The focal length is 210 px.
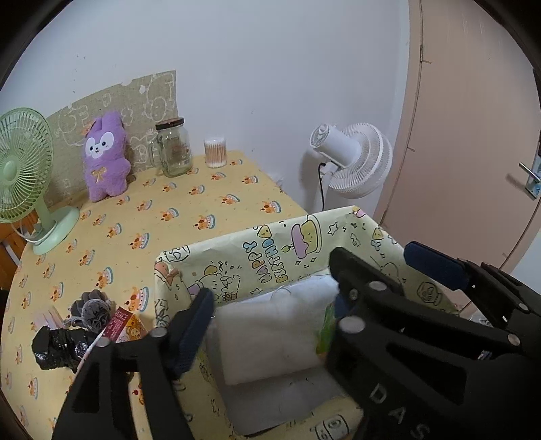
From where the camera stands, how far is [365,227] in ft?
0.60

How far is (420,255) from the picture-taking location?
121 mm

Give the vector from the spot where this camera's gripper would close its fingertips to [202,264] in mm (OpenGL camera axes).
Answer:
(-54, 14, -23)

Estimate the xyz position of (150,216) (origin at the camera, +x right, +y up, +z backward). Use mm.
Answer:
(-228, 38, -341)

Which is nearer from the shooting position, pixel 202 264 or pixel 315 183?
pixel 202 264

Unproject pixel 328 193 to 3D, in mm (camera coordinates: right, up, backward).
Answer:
(273, 210, -978)

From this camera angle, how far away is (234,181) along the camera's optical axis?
1.442 ft

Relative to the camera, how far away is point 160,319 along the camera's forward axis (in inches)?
4.08

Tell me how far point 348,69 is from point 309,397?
0.94 meters

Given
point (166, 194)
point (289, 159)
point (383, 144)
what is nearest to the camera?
point (166, 194)

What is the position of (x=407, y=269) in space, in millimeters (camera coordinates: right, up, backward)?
(112, -28, -147)

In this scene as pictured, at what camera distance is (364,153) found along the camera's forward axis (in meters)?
0.59

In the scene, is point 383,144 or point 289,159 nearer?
point 383,144

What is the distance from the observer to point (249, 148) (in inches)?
25.31

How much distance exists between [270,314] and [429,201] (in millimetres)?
1063

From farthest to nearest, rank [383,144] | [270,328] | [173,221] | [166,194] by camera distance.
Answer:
[383,144], [166,194], [173,221], [270,328]

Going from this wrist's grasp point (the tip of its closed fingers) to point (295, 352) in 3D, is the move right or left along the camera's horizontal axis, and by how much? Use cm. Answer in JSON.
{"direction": "right", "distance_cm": 2.0}

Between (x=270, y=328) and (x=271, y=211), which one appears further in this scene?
(x=271, y=211)

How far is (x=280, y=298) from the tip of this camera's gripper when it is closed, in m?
0.08

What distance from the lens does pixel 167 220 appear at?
1.090 feet

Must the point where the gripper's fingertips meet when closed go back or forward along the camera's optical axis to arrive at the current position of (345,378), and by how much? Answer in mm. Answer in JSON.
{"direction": "back", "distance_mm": 80}

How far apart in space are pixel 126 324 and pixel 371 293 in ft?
0.62

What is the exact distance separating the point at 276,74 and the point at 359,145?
1.180ft

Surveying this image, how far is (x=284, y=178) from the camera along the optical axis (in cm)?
79.3

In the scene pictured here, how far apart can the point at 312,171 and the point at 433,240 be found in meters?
0.74

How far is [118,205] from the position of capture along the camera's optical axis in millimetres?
369

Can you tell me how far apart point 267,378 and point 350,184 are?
24.17 inches
